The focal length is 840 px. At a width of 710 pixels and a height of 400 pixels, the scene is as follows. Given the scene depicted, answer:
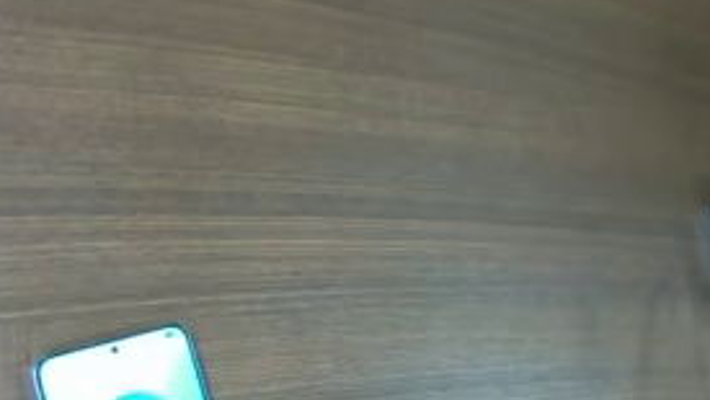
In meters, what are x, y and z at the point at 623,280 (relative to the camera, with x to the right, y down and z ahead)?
(0.186, 0.055, 0.564)

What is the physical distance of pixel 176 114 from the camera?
0.45 meters

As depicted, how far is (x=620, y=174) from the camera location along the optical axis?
59.5 cm

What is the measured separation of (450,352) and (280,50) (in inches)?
7.87

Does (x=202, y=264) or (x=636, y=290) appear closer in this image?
(x=202, y=264)

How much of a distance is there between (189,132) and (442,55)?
186mm

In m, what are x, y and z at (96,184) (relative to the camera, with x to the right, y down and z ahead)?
(-0.123, -0.007, 0.416)

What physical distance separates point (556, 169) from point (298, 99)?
19.1 centimetres

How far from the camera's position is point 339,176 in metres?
0.48

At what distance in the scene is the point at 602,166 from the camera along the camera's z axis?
1.933ft

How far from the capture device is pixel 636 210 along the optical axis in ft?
1.94

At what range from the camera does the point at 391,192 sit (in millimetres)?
495

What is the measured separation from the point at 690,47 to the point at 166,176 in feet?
1.54

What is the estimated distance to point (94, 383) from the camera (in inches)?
14.87

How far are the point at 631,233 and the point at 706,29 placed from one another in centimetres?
23.8

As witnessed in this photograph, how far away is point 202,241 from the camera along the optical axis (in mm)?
431

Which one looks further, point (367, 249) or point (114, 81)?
point (367, 249)

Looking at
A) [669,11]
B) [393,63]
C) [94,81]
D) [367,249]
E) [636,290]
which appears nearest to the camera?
[94,81]

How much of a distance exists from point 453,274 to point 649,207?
192 mm

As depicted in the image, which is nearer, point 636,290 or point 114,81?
point 114,81

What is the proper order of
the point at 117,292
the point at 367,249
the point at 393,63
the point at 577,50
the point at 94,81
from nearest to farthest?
the point at 117,292 < the point at 94,81 < the point at 367,249 < the point at 393,63 < the point at 577,50

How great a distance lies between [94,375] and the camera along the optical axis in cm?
37.9

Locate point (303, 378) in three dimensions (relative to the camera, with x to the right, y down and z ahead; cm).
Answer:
(-2.6, 9.2, 43.3)
